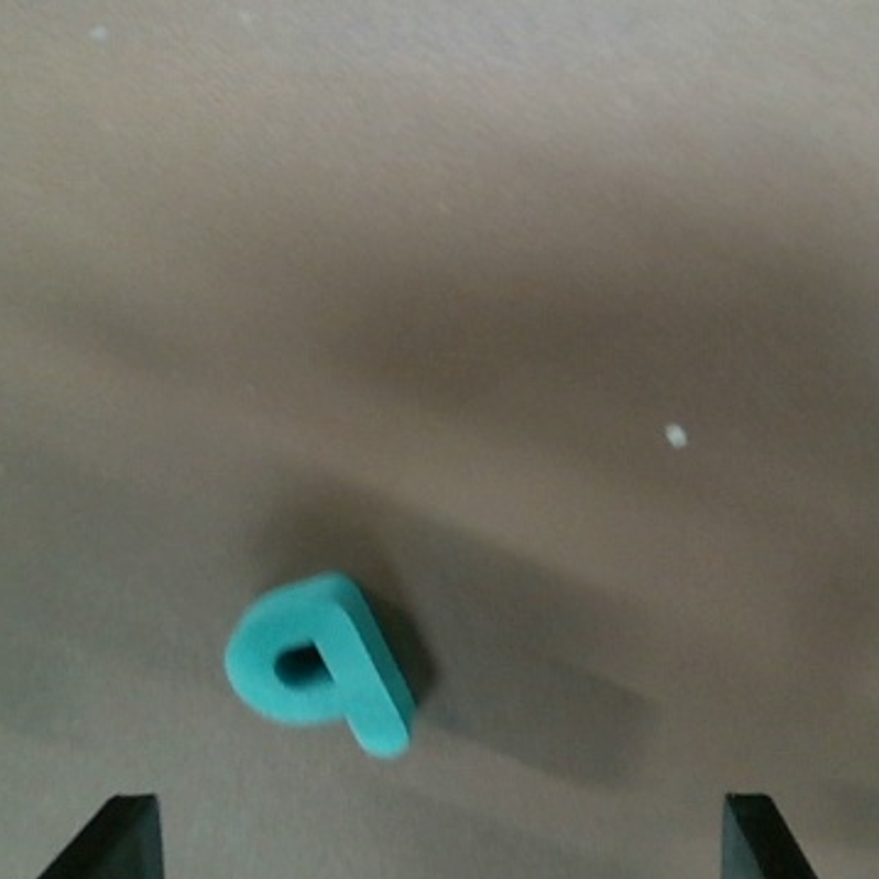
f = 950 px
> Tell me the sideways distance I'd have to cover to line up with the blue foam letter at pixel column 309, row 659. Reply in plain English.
The TCP must translate sideways to align with the blue foam letter at pixel column 309, row 659, by 0.9 inches left.
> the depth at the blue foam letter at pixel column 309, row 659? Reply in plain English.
In camera coordinates, the blue foam letter at pixel column 309, row 659 has a depth of 6.4 inches.
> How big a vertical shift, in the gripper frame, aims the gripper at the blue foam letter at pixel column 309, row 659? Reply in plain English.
Aligning the fingers with the blue foam letter at pixel column 309, row 659, as seen in the wrist camera, takes a vertical move of 1.1 inches up.
